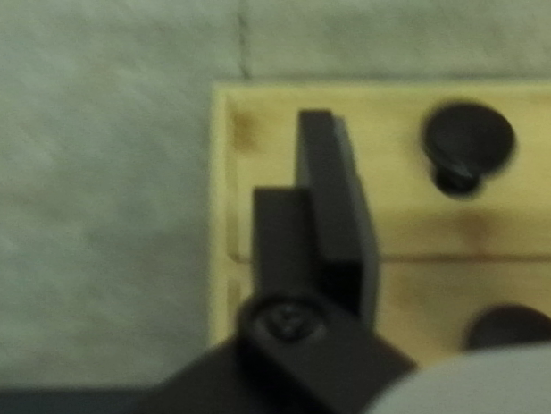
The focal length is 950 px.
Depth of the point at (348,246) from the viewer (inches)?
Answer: 4.5 in
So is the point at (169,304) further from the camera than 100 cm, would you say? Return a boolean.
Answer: false
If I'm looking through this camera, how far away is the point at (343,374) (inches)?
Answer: 3.9 in
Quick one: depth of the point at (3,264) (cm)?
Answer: 46.6 cm
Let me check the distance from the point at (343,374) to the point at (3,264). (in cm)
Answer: 39.2 cm
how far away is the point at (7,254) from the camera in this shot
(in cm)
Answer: 45.9 cm
